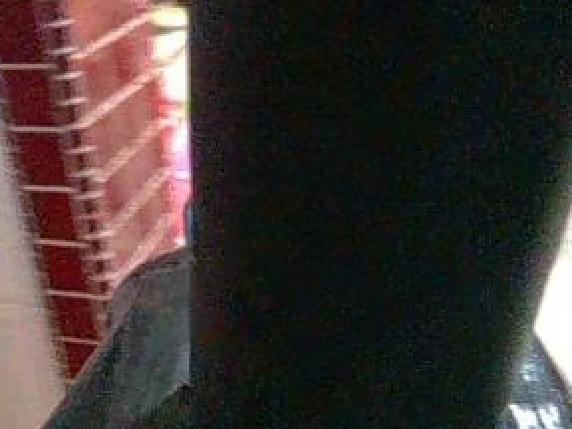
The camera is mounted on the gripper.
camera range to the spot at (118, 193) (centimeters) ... 61.7
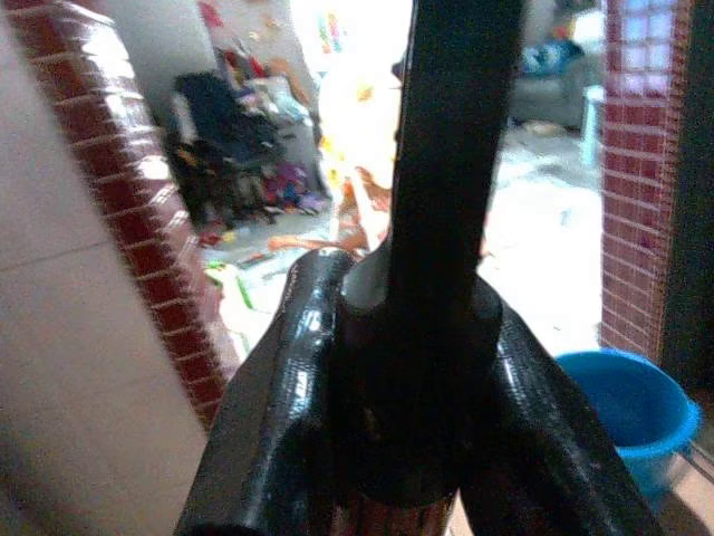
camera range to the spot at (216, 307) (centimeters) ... 84.1
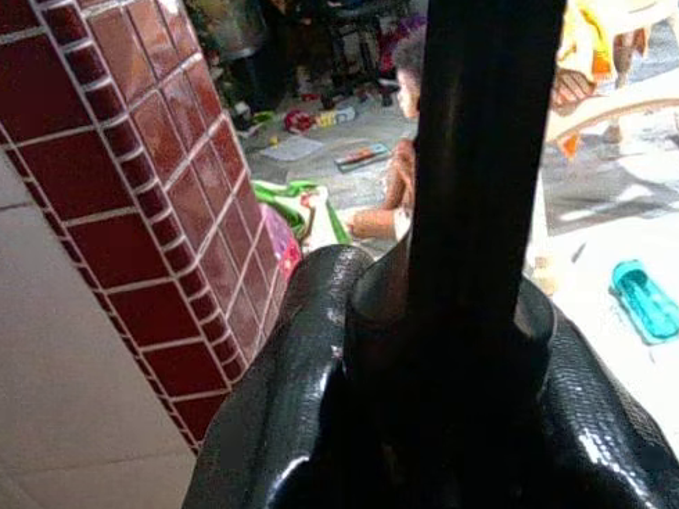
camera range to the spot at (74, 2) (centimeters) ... 29.7
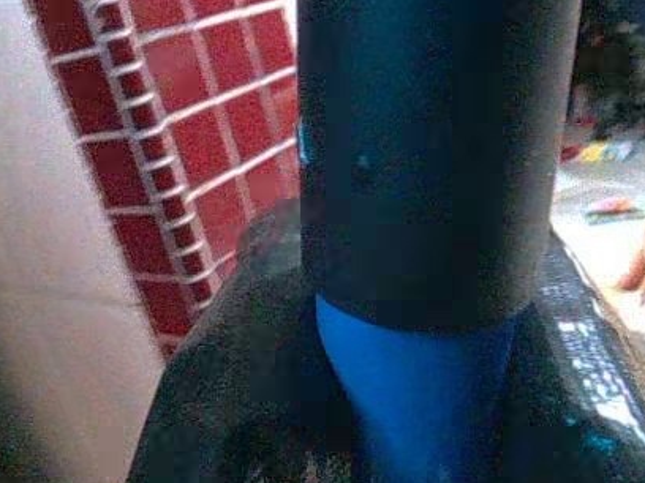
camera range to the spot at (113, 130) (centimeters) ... 39.2
